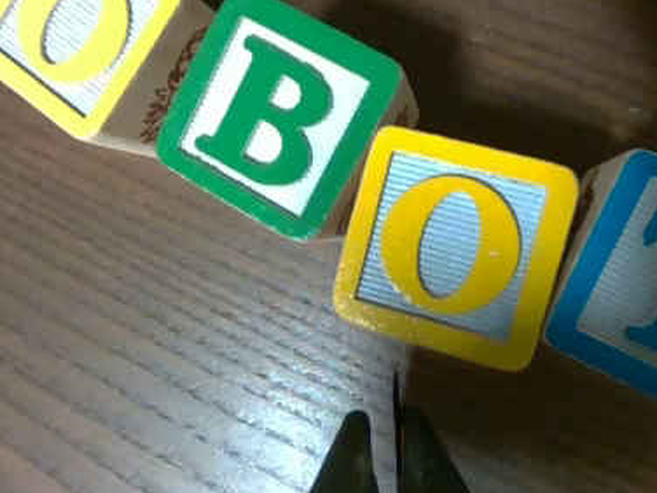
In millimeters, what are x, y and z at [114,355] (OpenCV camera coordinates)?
(-47, 24, 128)

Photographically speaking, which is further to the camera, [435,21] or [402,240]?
[435,21]

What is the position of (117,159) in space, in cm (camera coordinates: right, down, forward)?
(-4.5, -1.9, 12.6)

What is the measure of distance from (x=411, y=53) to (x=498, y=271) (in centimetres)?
5.3

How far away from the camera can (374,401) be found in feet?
0.373

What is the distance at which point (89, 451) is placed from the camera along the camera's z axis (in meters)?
0.130

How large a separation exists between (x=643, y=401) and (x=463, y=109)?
0.212ft

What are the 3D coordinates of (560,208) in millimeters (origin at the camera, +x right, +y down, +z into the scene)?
(32, -5, 76)

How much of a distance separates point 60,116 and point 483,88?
0.074 m

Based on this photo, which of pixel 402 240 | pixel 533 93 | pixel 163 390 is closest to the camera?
pixel 402 240

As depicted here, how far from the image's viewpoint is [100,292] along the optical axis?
0.421 ft

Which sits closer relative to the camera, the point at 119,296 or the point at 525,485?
the point at 525,485

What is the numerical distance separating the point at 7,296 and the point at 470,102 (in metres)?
0.111

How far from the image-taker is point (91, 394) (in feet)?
0.424

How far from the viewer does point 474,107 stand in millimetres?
107

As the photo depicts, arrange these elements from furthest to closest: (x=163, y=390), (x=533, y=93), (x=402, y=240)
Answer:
(x=163, y=390)
(x=533, y=93)
(x=402, y=240)

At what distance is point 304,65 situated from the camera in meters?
0.084

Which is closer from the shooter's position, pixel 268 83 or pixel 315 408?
pixel 268 83

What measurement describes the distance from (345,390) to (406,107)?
0.188 ft

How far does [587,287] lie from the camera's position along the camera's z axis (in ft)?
0.246

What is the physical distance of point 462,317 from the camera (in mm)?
80

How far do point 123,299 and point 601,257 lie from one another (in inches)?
3.84

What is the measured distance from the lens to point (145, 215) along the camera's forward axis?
0.125 meters
